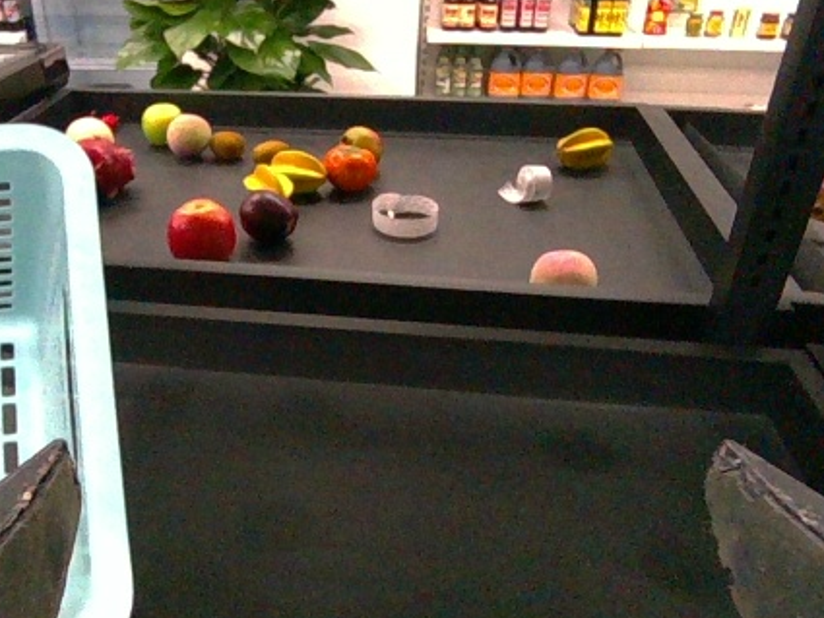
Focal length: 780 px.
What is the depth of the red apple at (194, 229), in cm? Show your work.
Physical size ≈ 9.6 cm
Opposite edges: (167, 229), (237, 229)
Size in pixels = 237 − 167 = 70 px
Depth = focal length × physical size / size in pixels = 780 × 9.6 / 70 = 107.0 cm
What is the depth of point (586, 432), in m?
0.749
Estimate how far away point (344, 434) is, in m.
0.753
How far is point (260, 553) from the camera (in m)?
0.630
